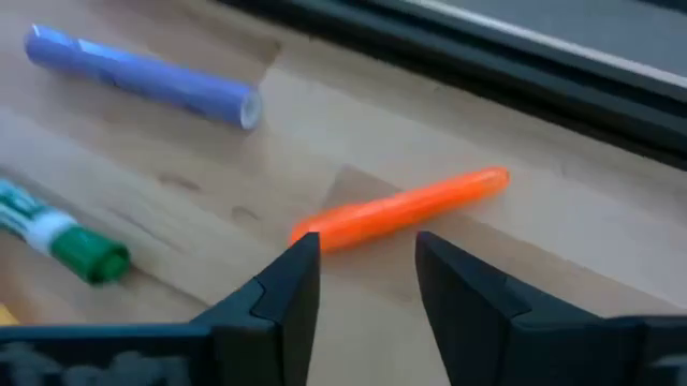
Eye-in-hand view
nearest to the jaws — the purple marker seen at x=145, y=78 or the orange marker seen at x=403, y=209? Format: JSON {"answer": "orange marker"}
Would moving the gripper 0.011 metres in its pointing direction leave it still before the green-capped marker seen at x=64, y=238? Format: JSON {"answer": true}
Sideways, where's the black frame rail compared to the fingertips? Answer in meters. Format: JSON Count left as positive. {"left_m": -0.065}
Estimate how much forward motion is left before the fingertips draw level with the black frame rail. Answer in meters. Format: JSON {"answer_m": 0.063}
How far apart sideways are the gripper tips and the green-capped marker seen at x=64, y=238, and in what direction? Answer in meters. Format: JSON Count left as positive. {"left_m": 0.121}
